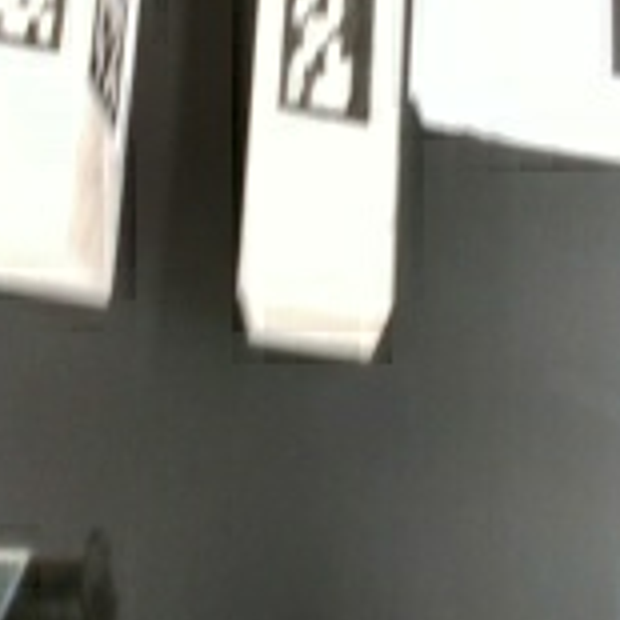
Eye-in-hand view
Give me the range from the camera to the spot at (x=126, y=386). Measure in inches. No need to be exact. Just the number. 6
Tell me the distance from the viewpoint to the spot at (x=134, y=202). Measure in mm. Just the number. 159
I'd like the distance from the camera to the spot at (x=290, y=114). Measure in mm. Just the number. 132
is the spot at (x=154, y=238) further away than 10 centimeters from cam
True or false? True
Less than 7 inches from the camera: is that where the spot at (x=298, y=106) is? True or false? True
